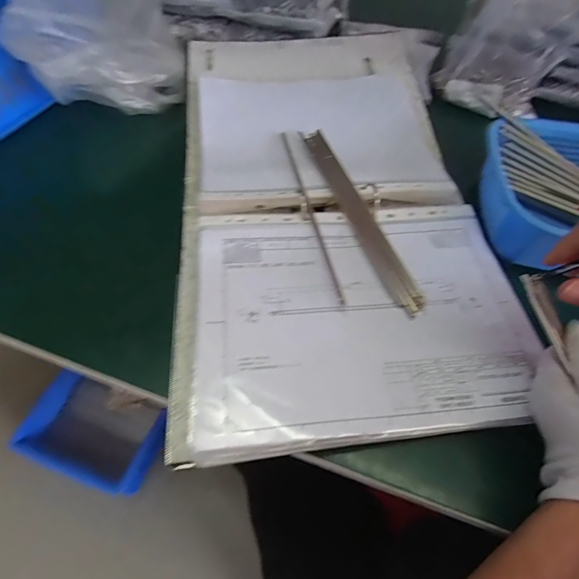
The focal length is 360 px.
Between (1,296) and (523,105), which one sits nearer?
(1,296)

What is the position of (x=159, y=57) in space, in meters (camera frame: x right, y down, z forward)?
(-0.183, -0.327, 0.510)

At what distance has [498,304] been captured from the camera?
344 millimetres

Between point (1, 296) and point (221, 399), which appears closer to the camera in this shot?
point (221, 399)

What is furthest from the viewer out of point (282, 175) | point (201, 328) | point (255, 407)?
point (282, 175)

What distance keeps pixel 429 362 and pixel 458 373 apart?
2.5cm

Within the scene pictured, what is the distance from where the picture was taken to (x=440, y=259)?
1.213 feet

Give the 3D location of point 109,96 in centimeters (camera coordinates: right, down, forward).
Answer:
(-24.4, -26.3, 49.1)

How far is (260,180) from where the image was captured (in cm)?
47.4

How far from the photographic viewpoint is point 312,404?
284mm

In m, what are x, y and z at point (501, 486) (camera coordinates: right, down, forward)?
(0.160, 0.148, 0.272)

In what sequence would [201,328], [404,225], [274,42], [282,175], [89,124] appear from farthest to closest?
[274,42], [89,124], [282,175], [404,225], [201,328]

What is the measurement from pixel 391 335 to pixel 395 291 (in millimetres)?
49

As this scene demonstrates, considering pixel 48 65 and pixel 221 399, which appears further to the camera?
pixel 48 65

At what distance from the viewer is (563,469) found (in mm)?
239

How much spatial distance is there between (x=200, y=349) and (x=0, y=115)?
1.364 ft

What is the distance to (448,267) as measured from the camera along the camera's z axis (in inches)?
14.30

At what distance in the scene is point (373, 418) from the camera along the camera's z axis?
10.99 inches

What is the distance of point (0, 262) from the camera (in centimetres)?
47.3

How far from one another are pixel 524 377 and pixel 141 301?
35.7 centimetres

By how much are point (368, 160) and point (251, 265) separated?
272 mm

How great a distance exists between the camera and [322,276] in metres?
0.34

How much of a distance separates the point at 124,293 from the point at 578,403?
391 mm
